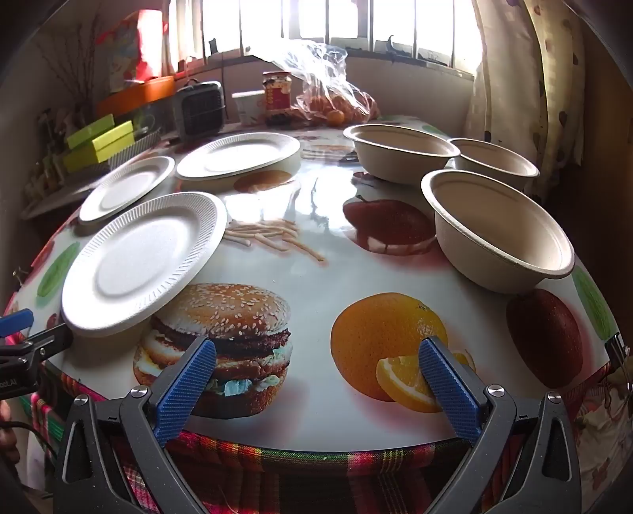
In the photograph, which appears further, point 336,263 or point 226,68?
point 226,68

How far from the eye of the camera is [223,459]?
0.258 feet

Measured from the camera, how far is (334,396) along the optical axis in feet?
0.322

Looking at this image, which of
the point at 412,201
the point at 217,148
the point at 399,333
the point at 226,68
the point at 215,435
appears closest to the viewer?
the point at 215,435

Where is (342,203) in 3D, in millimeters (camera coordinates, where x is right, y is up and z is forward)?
(24, 59, 215)

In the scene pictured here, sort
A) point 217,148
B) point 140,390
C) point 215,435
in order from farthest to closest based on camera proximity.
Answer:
point 217,148
point 215,435
point 140,390

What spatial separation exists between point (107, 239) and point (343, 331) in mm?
247

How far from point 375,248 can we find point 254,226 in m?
0.096

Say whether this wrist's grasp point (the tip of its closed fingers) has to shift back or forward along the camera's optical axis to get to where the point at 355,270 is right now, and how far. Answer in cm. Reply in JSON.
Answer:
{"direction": "forward", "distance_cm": 2.5}

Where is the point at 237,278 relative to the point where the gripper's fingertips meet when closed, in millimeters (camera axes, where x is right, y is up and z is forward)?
(-51, 31, 21)

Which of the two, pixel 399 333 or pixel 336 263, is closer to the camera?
pixel 399 333

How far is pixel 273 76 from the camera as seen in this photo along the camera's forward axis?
39.4 cm

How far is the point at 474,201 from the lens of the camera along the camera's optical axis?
176 mm

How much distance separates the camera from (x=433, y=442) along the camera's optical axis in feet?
0.257

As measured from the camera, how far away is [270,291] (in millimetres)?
143

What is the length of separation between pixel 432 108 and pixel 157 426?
0.905m

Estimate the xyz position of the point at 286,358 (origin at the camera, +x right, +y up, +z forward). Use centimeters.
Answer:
(-1.4, -4.3, 11.2)

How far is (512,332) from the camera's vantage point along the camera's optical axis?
0.370ft

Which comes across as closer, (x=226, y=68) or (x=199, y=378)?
(x=199, y=378)

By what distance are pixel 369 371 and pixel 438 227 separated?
0.103 m

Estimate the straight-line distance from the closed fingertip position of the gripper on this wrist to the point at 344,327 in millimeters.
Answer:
16

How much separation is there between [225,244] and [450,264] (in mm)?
167

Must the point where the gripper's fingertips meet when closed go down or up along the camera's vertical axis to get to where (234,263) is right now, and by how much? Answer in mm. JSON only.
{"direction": "up", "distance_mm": 41}

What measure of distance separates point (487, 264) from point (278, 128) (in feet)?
1.620

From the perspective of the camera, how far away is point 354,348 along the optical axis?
116 mm

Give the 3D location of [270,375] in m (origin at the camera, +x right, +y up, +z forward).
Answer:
(-0.021, -0.050, 0.105)

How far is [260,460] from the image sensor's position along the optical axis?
79mm
